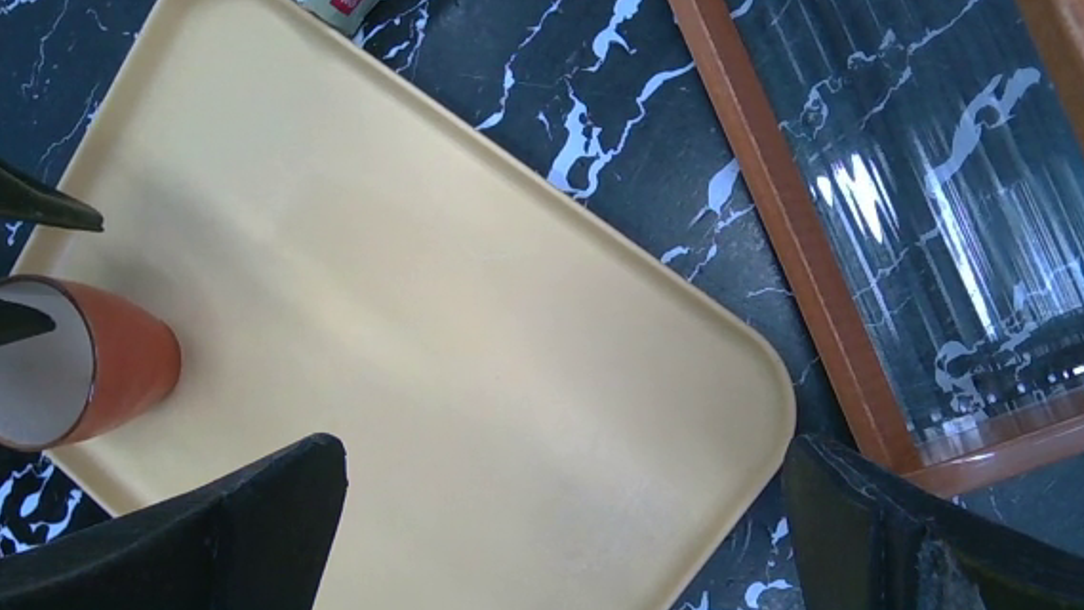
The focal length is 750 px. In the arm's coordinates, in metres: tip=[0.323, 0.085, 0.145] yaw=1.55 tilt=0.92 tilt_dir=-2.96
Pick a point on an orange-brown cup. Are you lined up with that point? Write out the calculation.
Orange-brown cup: pixel (79, 380)
Where the gripper would land if lowered straight down: (659, 413)
Gap right in the image ≈ -0.200 m
Gap up in the image ≈ 0.012 m
Image right, in the arm's axes = (cos(yaw), sin(yaw)) = (cos(1.55), sin(1.55)) = (0.021, 1.000)
Image up, in the arm's axes = (-sin(yaw), cos(yaw)) = (-1.000, 0.021)
Move = gap right × image right + gap up × image up = -0.200 × (0.021, 1.000) + 0.012 × (-1.000, 0.021) = (-0.016, -0.200) m
Goal = tip + move = (0.323, 0.085) + (-0.016, -0.200) = (0.307, -0.115) m
Length of the move = √((-0.016)² + (-0.200)²) = 0.201 m
Lined up (within 0.02 m)? 0.201 ≥ 0.02, so no
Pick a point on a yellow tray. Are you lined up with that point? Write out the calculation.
Yellow tray: pixel (561, 424)
Where the gripper would land if lowered straight down: (659, 413)
Gap right in the image ≈ -0.037 m
Gap up in the image ≈ -0.005 m
Image right, in the arm's axes = (cos(yaw), sin(yaw)) = (cos(1.55), sin(1.55)) = (0.021, 1.000)
Image up, in the arm's axes = (-sin(yaw), cos(yaw)) = (-1.000, 0.021)
Move = gap right × image right + gap up × image up = -0.037 × (0.021, 1.000) + (-0.005) × (-1.000, 0.021) = (0.004, -0.037) m
Goal = tip + move = (0.323, 0.085) + (0.004, -0.037) = (0.327, 0.048) m
Length of the move = √(0.004² + (-0.037)²) = 0.037 m
Lined up (within 0.02 m)? 0.037 ≥ 0.02, so no
